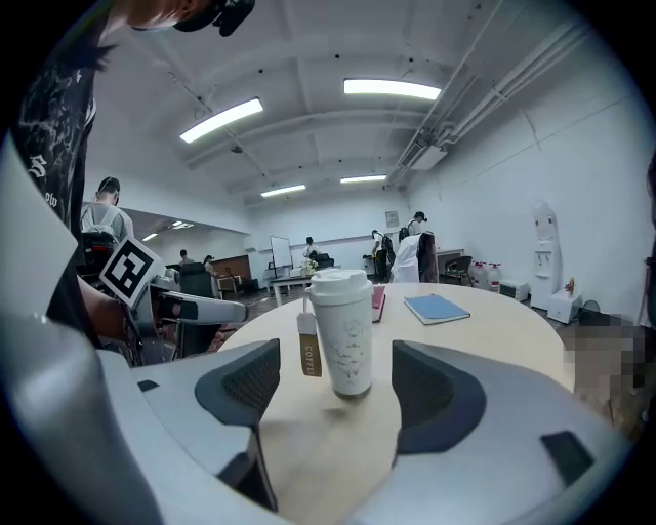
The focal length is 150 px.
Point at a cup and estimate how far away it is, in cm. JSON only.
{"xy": [340, 330], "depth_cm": 17.9}
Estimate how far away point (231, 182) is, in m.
3.83
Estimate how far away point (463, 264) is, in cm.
237.8
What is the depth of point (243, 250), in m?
5.42
